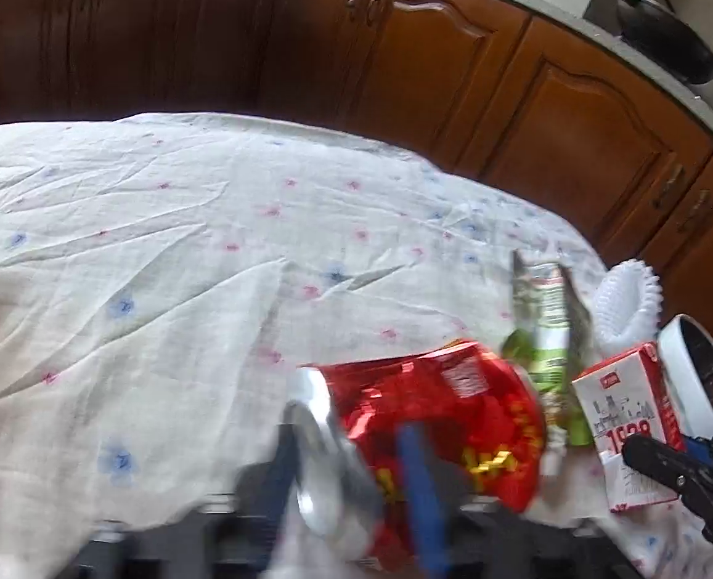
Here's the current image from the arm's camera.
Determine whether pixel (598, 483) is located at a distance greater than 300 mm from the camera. Nope.
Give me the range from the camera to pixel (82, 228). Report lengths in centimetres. 17.6 cm.
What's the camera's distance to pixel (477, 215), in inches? 12.2 in.
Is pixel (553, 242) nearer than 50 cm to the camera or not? Yep.
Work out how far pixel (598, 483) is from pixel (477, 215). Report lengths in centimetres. 22.8 cm.
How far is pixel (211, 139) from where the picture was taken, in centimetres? 27.5 cm.
